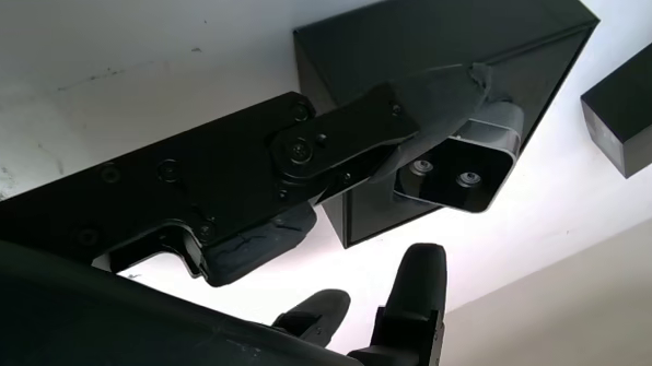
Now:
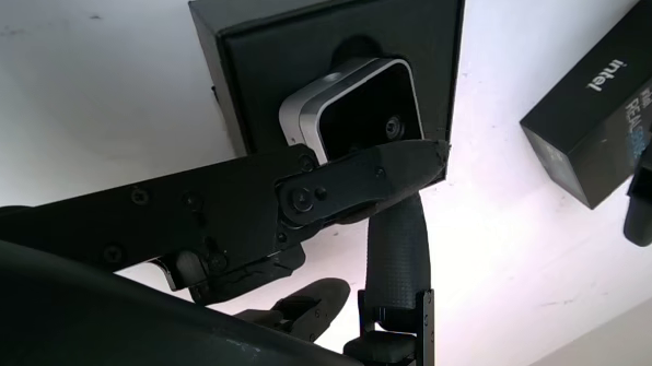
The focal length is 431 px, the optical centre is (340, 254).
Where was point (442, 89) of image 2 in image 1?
[533, 116]
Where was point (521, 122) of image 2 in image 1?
[581, 97]
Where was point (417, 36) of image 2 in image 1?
[528, 80]
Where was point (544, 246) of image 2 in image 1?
[564, 193]
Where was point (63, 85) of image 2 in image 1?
[156, 113]
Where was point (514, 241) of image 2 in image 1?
[539, 192]
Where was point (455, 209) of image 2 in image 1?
hidden
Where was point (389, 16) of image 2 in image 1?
[509, 69]
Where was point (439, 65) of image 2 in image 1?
[538, 98]
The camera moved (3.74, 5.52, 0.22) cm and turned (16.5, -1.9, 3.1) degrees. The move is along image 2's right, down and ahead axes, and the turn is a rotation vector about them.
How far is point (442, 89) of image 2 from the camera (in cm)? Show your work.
Match in image 1: (533, 116)
Lens distortion: small
With the camera's turn undone = (533, 116) rotated by (-16.5, 1.9, -3.1) degrees = (536, 233)
Shift in y = 233 - 89 = 144 px
Pixels from centre = 233 - 254 = -21 px
Depth = (focal length * move down - pixels from centre * move ahead) / shift = (431 * 5.52 - (-21) * 0.22) / 144 = (2379.12 - (-4.62)) / 144 = 2383.74 / 144 = 16.6 cm
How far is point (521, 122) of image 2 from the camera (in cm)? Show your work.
Match in image 1: (581, 97)
Lens distortion: small
With the camera's turn undone = (581, 97) rotated by (-16.5, 1.9, -3.1) degrees = (579, 214)
Shift in y = 214 - 122 = 92 px
Pixels from centre = 214 - 254 = -40 px
Depth = (focal length * move down - pixels from centre * move ahead) / shift = (431 * 5.52 - (-40) * 0.22) / 92 = (2379.12 - (-8.8)) / 92 = 2387.92 / 92 = 26.0 cm
